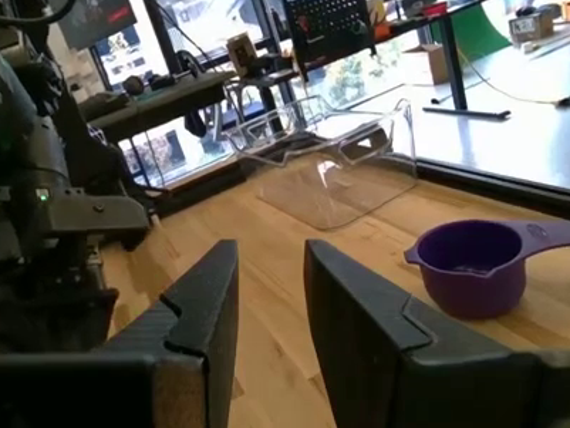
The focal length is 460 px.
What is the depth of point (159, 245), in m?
0.67
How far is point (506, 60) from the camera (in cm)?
396.2
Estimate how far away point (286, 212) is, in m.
0.63
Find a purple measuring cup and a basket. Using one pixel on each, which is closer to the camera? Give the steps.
Purple measuring cup: pixel (471, 255), depth: about 36.5 cm
Basket: pixel (326, 155), depth: about 76.3 cm
Depths: 36.5 < 76.3
Closer: purple measuring cup
